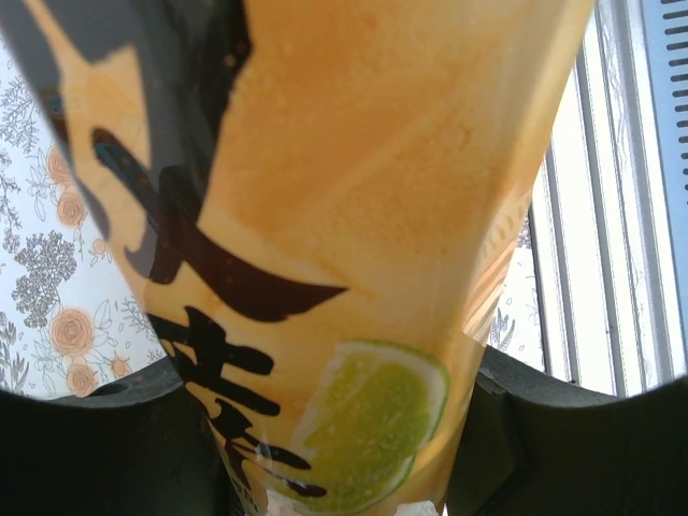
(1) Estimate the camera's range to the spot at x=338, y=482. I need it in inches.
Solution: 3.0 in
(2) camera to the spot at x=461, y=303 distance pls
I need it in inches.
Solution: 2.3 in
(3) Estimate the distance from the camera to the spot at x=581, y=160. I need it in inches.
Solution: 11.9 in
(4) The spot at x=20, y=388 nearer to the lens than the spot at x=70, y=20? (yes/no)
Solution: no
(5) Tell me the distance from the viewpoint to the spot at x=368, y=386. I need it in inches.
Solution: 2.6 in
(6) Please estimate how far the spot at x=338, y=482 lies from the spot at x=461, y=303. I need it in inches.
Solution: 1.7 in
